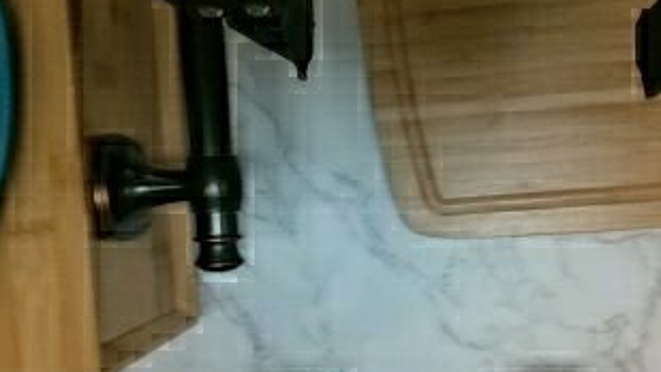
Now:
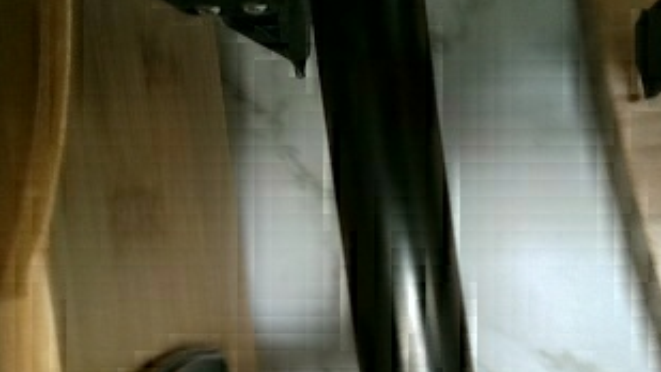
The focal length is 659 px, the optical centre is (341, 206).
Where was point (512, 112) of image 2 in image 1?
[329, 50]
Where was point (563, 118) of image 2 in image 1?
[354, 55]
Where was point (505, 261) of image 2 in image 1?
[321, 127]
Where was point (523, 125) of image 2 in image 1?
[334, 57]
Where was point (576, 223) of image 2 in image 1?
[356, 109]
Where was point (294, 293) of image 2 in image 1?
hidden
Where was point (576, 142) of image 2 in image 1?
[359, 68]
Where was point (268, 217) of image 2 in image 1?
hidden
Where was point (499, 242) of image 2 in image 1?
[318, 117]
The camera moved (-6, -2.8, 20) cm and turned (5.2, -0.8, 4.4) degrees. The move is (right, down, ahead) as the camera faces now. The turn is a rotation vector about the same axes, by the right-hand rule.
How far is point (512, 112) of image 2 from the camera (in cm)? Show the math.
Match in image 1: (329, 50)
Lens distortion: small
With the camera's turn undone = (329, 50) rotated by (-5.2, 0.8, -4.4) degrees = (329, 113)
Disparity in x = 329 - 512 = -183 px
Pixels from centre = 329 - 341 = -12 px
Depth = (focal length * move right - pixels from centre * move ahead) / disparity = (659 * (-6) - (-12) * 20) / (-183) = (-3954 - (-240)) / (-183) = -3714 / (-183) = 20.3 cm
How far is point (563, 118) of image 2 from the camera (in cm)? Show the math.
Match in image 1: (354, 55)
Lens distortion: small
With the camera's turn undone = (354, 55) rotated by (-5.2, 0.8, -4.4) degrees = (354, 116)
Disparity in x = 354 - 563 = -209 px
Pixels from centre = 354 - 341 = 13 px
Depth = (focal length * move right - pixels from centre * move ahead) / disparity = (659 * (-6) - 13 * 20) / (-209) = (-3954 - 260) / (-209) = -4214 / (-209) = 20.2 cm
